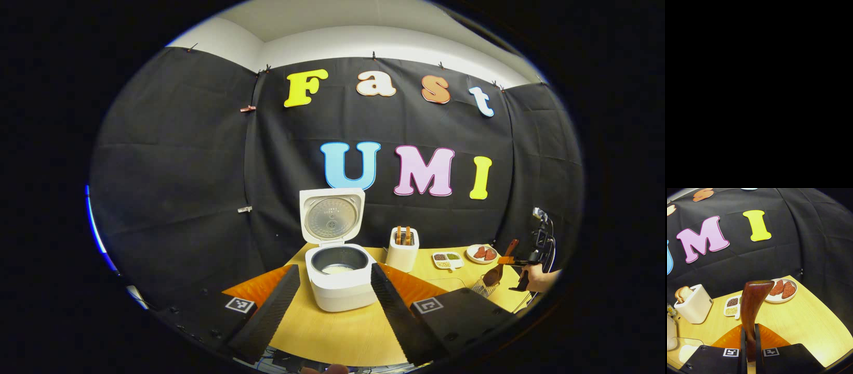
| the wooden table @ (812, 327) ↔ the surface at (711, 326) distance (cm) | 42.6 |
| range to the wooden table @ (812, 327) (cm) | 23.5 |
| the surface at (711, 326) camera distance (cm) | 34.0 |
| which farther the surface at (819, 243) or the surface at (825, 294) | surface at (825, 294) |
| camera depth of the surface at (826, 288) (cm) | 60.7 |
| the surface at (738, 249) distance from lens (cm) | 58.9 |
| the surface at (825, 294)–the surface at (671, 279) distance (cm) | 132.5 |
